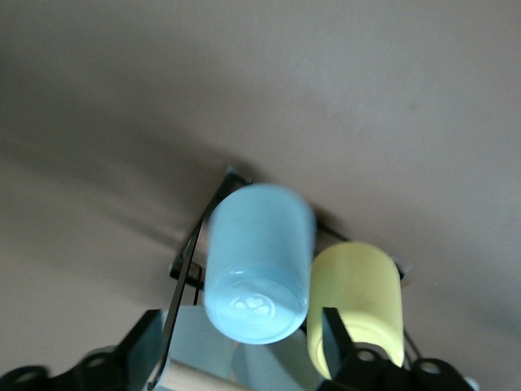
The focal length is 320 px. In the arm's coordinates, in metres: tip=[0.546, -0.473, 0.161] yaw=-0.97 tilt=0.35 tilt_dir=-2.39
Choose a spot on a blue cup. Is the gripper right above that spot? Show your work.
Blue cup: pixel (256, 261)
Where the gripper would land: (243, 300)
Error right in the picture ≈ 0.009 m
Error up in the picture ≈ 0.020 m
Picture right, in the arm's axes = (cos(yaw), sin(yaw)) = (cos(-0.97), sin(-0.97)) = (0.565, -0.825)
Picture up, in the arm's axes = (-sin(yaw), cos(yaw)) = (0.825, 0.565)
Move = error right × picture right + error up × picture up = 0.009 × (0.565, -0.825) + 0.020 × (0.825, 0.565) = (0.022, 0.004) m
Goal = tip + move = (0.546, -0.473) + (0.022, 0.004) = (0.568, -0.469) m
Length of the move = √(0.022² + 0.004²) = 0.022 m
Lined up (within 0.02 m)? 0.022 ≥ 0.02, so no
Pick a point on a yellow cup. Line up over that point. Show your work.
Yellow cup: pixel (358, 301)
Where the gripper would land: (243, 300)
Error right in the picture ≈ 0.079 m
Error up in the picture ≈ -0.033 m
Picture right, in the arm's axes = (cos(yaw), sin(yaw)) = (cos(-0.97), sin(-0.97)) = (0.565, -0.825)
Picture up, in the arm's axes = (-sin(yaw), cos(yaw)) = (0.825, 0.565)
Move = error right × picture right + error up × picture up = 0.079 × (0.565, -0.825) + (-0.033) × (0.825, 0.565) = (0.017, -0.084) m
Goal = tip + move = (0.546, -0.473) + (0.017, -0.084) = (0.563, -0.557) m
Length of the move = √(0.017² + (-0.084)²) = 0.086 m
Lined up before moving (within 0.02 m)? 0.086 ≥ 0.02, so no
